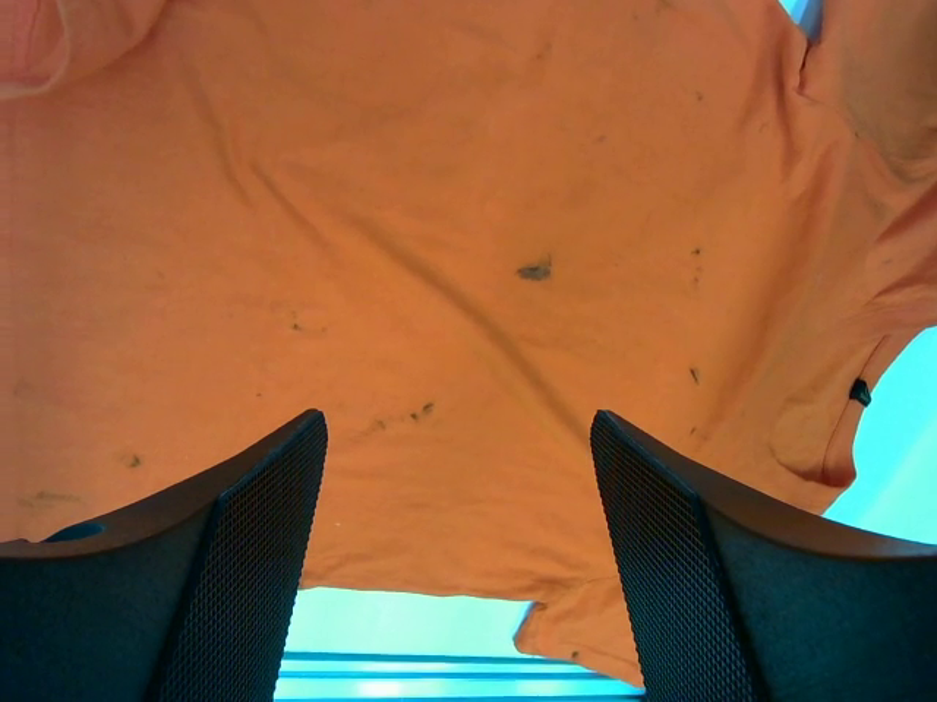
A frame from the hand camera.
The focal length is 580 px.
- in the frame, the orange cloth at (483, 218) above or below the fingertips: above
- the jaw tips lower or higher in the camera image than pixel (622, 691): higher
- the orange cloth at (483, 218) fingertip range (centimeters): 19.0
